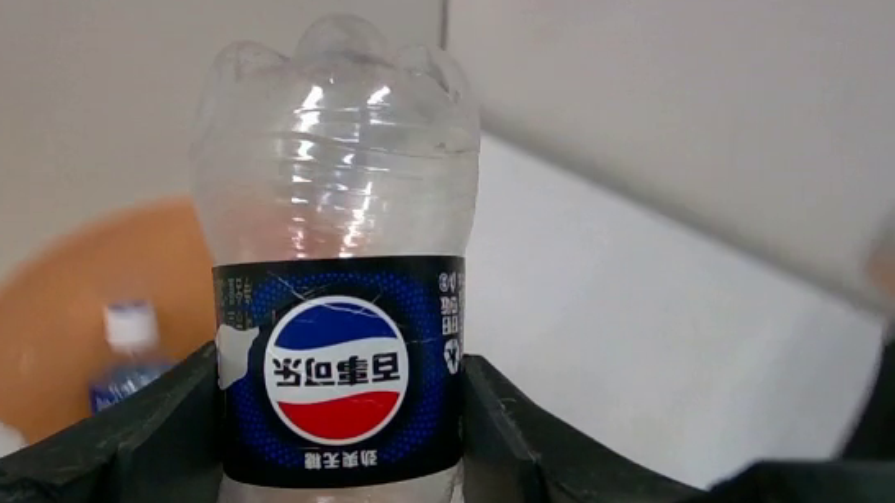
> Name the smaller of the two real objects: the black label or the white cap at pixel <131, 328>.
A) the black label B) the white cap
B
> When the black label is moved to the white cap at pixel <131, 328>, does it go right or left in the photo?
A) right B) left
B
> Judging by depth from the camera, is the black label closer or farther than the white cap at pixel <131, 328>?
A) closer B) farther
A
